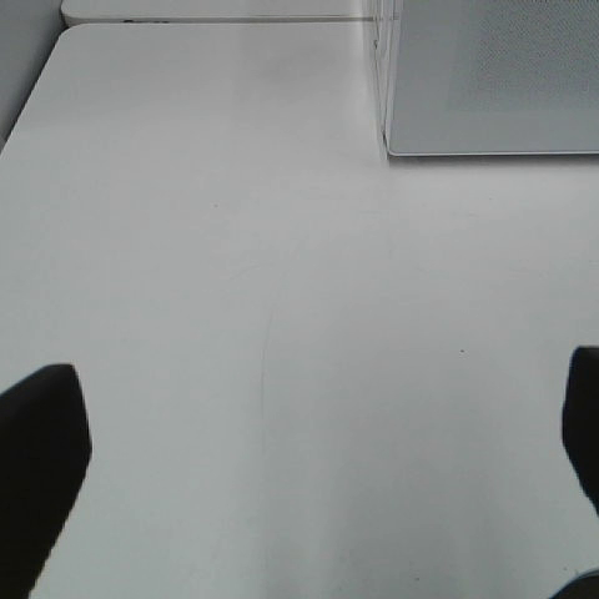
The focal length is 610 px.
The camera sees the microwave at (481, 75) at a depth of 47.0 centimetres.
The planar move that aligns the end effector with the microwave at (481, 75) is 12.3 centimetres to the right and 4.5 centimetres up.
